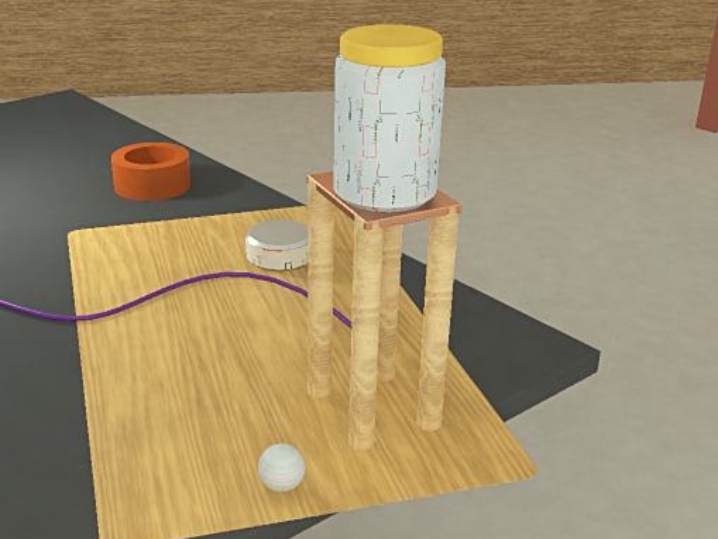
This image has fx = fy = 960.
Prompt: How far does the camera sit from the ball seen at x=281, y=467? I need it in cm. Number only.
Response: 77.9

Prompt: What distance separates the can seen at x=278, y=244 from the camera? I need it in cm. Number only.
Response: 114.9

Prompt: Camera-to-jar seen at x=388, y=116 range? I need it in cm. Number only.
Response: 73.0

Prompt: how far away is the can seen at x=278, y=244 from the point at x=443, y=297
I need it in cm. Number only.
Response: 37.1

Prompt: in the picture how much farther away the point at x=272, y=205 is than the point at x=337, y=384
I need it in cm. Number only.
Response: 39.8

